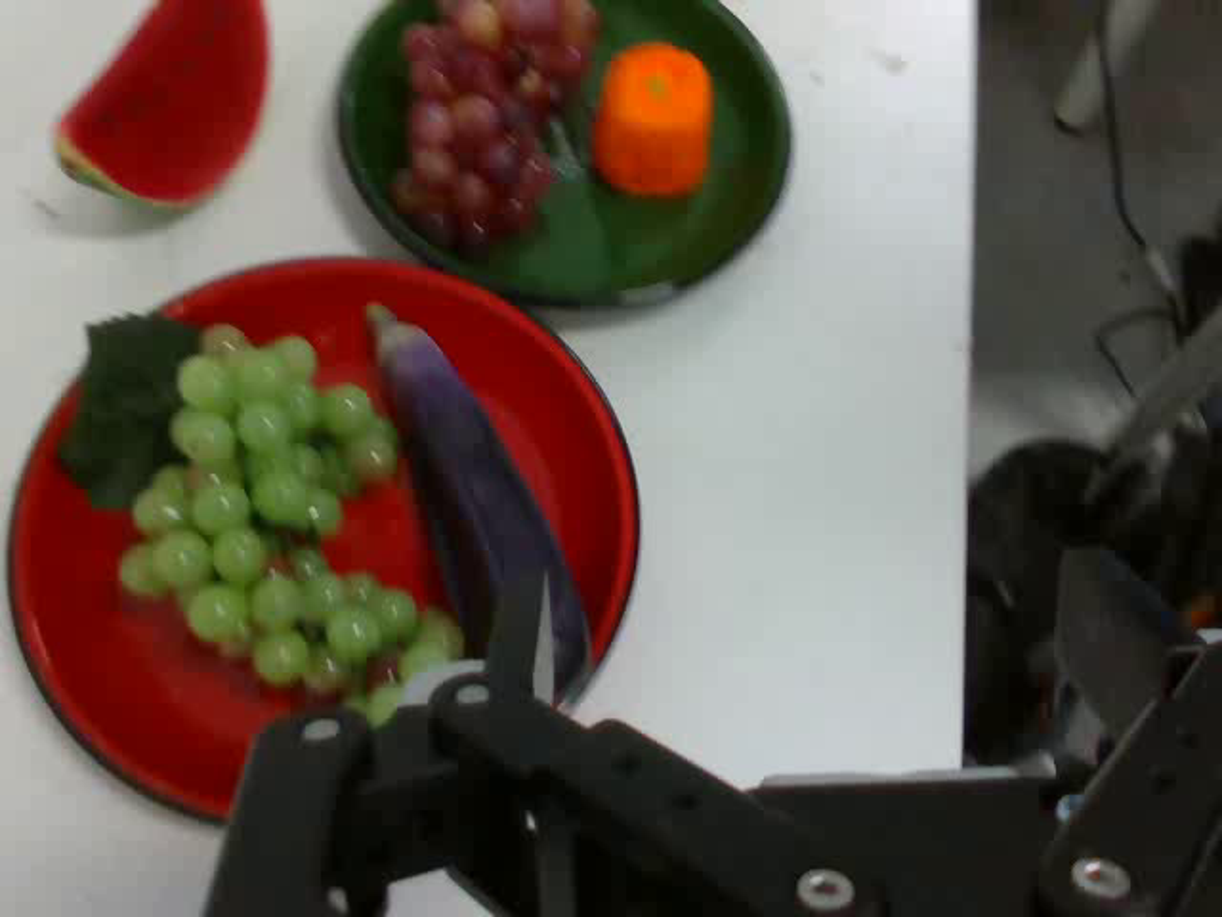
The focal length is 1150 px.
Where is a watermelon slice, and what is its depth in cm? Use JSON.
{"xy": [163, 125], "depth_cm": 51.2}
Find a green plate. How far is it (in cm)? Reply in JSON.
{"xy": [604, 247], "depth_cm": 57.1}
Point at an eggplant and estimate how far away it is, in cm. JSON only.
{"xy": [489, 533], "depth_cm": 45.1}
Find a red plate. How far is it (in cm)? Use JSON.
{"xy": [167, 715], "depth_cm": 44.7}
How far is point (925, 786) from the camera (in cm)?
11.6
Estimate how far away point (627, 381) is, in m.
0.541
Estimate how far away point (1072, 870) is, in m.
0.094
